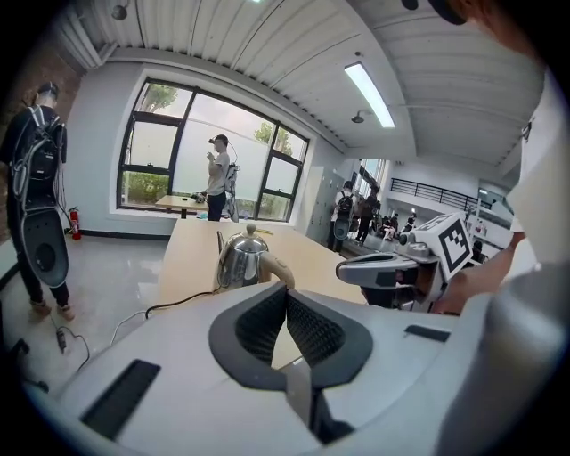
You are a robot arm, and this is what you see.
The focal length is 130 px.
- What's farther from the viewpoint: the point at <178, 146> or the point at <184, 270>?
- the point at <178, 146>
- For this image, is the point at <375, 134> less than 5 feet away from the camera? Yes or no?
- no
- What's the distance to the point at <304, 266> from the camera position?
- 2.2 feet
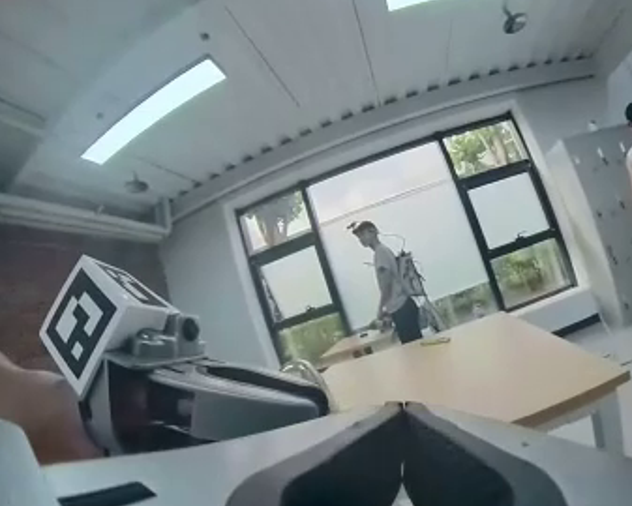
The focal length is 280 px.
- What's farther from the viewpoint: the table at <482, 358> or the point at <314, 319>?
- the point at <314, 319>
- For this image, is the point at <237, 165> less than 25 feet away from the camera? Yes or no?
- yes
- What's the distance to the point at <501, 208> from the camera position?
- 8.5 feet
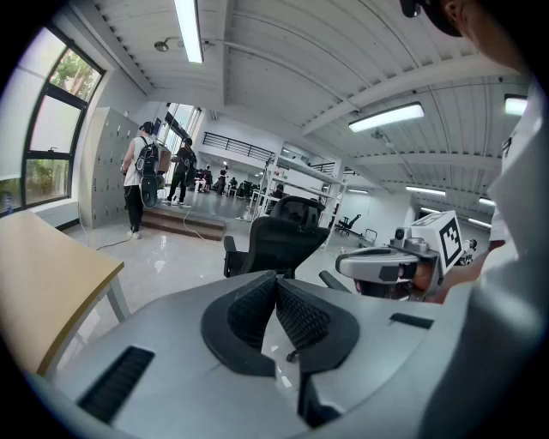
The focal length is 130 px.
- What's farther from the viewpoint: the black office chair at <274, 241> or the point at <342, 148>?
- the point at <342, 148>
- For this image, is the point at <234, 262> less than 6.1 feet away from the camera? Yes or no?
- yes
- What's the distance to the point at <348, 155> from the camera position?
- 10.9 feet
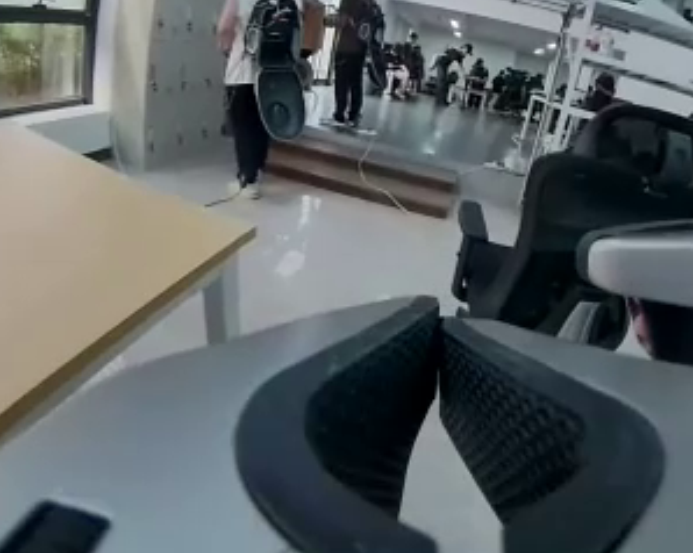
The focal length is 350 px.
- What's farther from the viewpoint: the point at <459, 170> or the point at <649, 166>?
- the point at <459, 170>
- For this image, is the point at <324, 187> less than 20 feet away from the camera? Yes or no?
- yes
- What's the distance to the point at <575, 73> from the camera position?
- 5.9 feet
